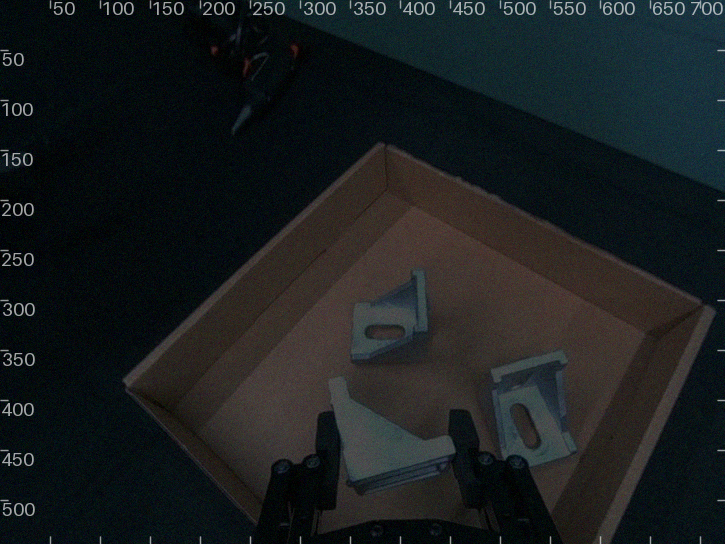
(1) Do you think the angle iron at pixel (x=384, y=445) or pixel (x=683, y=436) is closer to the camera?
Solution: The angle iron at pixel (x=384, y=445), it seems.
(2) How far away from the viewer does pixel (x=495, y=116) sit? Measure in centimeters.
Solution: Somewhere near 34.5 cm.
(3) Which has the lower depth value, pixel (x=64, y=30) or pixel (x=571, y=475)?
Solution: Pixel (x=571, y=475) is in front.
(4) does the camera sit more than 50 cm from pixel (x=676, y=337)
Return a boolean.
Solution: False
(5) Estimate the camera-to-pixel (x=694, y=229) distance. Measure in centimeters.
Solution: Somewhere near 28.0 cm.
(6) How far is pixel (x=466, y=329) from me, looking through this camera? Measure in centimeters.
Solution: Roughly 25.2 cm from the viewpoint.
